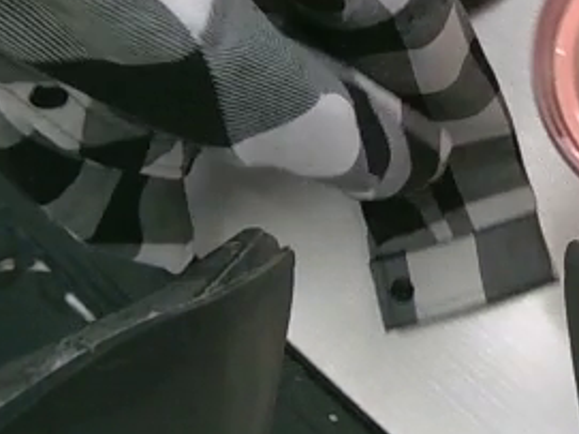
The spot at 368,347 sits 0.469m from the camera.
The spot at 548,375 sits 0.437m from the camera.
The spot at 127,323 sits 0.103m from the camera.
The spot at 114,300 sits 0.516m from the camera.
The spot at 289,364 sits 0.478m from the camera.
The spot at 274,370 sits 0.139m from the camera.
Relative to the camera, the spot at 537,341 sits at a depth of 0.442m.
